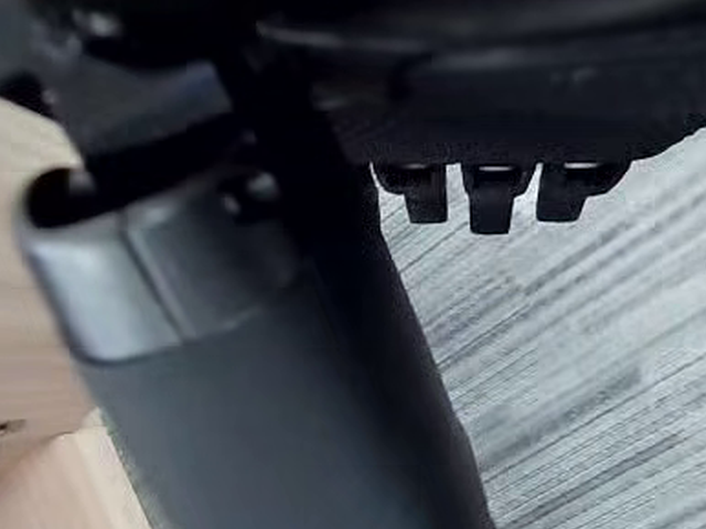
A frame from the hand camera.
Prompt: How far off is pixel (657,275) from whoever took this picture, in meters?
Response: 0.492

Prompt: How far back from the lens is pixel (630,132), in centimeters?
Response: 6.2

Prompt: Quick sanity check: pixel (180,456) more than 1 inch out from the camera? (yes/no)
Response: Yes

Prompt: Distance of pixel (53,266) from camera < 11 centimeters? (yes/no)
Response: Yes

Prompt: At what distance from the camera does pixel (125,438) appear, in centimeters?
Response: 5.4

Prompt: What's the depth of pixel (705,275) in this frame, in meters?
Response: 0.475

